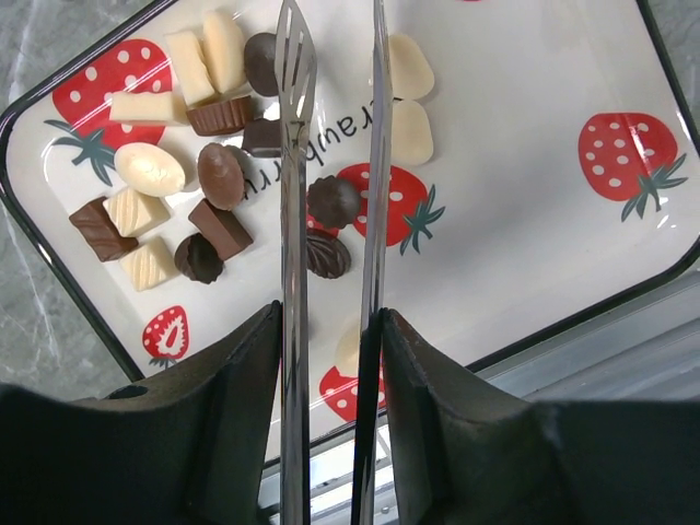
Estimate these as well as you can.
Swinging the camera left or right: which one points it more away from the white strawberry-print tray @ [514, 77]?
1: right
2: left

2

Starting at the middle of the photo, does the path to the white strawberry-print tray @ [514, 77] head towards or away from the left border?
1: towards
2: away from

2

